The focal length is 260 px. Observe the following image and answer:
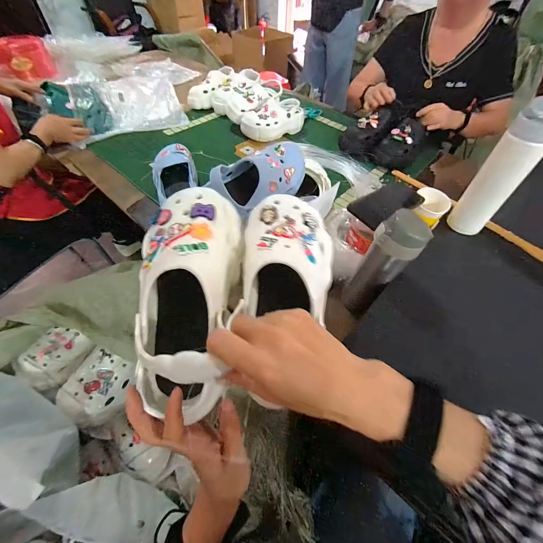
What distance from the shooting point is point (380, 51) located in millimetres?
1016

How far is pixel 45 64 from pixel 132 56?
1.597ft

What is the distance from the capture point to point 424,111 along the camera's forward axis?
831 millimetres

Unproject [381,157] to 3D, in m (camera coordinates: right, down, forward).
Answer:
(0.364, -0.375, 0.859)

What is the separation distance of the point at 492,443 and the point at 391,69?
1.278 meters

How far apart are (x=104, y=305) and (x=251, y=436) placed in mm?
374

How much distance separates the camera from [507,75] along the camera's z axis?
0.846m

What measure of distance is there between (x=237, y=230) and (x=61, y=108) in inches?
34.66

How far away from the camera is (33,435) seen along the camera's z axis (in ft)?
1.407

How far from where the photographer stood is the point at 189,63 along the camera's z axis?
62.88 inches

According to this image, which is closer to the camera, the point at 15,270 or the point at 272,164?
the point at 272,164

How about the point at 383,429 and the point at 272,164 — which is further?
the point at 272,164

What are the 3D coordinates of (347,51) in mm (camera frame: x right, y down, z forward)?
(481, -1382, 1635)

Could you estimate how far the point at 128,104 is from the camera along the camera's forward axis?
0.926m

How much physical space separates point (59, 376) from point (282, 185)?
578mm

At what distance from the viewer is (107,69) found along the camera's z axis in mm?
1180

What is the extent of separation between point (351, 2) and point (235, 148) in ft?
4.887

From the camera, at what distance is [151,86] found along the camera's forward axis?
3.179ft

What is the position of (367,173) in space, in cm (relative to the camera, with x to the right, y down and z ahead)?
(30.4, -31.0, 82.3)

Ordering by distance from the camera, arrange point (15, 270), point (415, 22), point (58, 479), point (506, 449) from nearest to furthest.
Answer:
1. point (506, 449)
2. point (58, 479)
3. point (15, 270)
4. point (415, 22)

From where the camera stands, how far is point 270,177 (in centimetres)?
51.1

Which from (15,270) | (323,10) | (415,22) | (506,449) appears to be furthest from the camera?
(323,10)
